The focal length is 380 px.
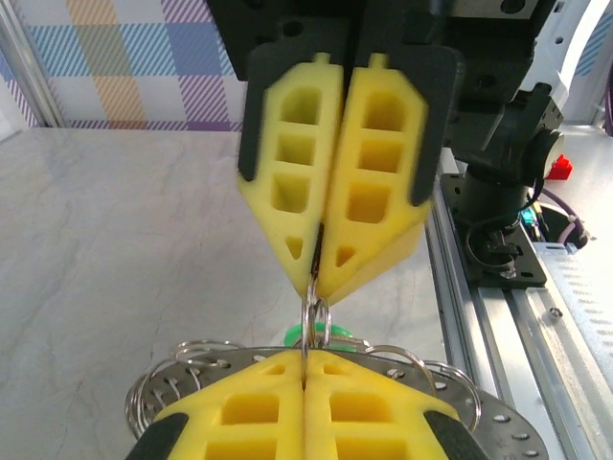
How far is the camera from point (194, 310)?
1.121 ft

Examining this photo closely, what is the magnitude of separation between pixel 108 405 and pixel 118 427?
21 millimetres

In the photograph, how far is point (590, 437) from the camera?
24.2 cm

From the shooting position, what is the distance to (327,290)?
98 mm

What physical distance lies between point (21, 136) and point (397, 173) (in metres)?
0.817

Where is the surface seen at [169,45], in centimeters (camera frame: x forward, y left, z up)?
(66.5, 23.5, 33.1)

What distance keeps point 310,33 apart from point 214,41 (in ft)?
2.069

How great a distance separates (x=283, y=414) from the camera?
0.064 meters

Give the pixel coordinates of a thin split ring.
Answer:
(316, 311)

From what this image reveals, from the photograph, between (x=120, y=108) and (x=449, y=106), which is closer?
(x=449, y=106)

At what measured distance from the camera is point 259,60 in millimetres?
102

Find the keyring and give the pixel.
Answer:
[192,369]

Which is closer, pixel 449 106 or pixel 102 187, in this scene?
pixel 449 106

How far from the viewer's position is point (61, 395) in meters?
0.280

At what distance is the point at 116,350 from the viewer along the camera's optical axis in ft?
1.018

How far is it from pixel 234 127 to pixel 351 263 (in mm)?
695

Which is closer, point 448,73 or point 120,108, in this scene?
point 448,73

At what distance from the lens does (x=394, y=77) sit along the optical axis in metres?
0.093

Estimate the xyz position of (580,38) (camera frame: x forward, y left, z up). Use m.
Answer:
(0.295, -0.221, 0.152)
